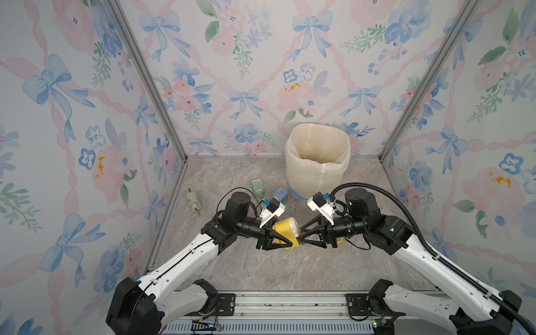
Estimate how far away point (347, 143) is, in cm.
87.6
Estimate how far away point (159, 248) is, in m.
0.910
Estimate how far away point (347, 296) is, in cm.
77.0
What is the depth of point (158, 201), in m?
1.011
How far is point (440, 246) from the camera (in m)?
0.843
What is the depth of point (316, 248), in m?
0.894
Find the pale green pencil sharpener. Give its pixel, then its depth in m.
(194, 203), 0.943 m
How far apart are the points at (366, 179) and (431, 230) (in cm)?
36.7
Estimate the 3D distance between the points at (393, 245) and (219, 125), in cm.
93.6
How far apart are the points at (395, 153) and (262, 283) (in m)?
0.979
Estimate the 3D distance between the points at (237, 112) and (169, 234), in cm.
65.9
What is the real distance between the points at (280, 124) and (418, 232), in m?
0.807
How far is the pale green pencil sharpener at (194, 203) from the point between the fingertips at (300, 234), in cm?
53.9
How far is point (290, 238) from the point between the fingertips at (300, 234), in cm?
3.7
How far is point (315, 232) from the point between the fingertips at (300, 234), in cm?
6.8
